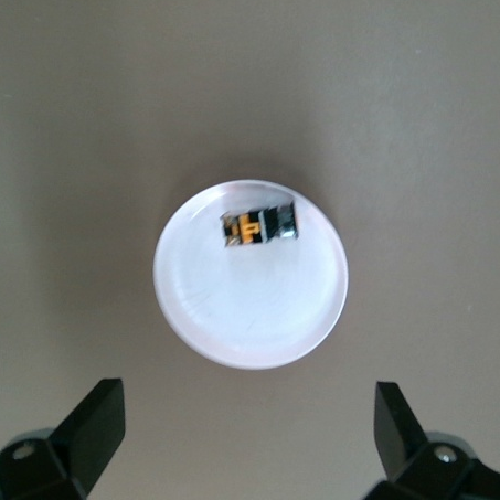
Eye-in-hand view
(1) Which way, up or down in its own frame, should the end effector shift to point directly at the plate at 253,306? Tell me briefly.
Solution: It's down.
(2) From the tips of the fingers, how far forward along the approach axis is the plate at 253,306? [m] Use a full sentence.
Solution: The plate at 253,306 lies ahead of the gripper tips, along the gripper axis, by 0.249 metres.
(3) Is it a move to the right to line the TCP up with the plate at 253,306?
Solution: No.
